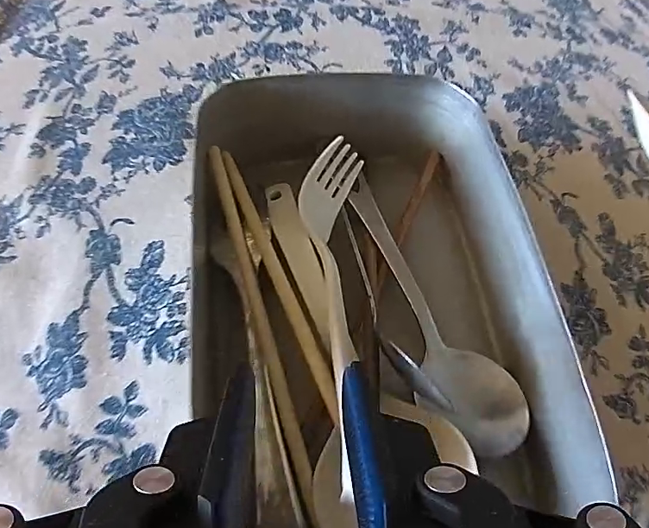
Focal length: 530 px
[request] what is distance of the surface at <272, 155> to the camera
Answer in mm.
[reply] 253 millimetres
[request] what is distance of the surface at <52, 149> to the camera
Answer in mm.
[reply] 266 millimetres
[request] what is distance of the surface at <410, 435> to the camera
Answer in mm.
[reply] 96 millimetres
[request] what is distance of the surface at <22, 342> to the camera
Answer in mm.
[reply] 204 millimetres
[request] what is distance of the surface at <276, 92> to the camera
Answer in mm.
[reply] 227 millimetres
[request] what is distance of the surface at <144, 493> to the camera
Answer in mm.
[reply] 73 millimetres
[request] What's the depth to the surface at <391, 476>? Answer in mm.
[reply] 84 millimetres
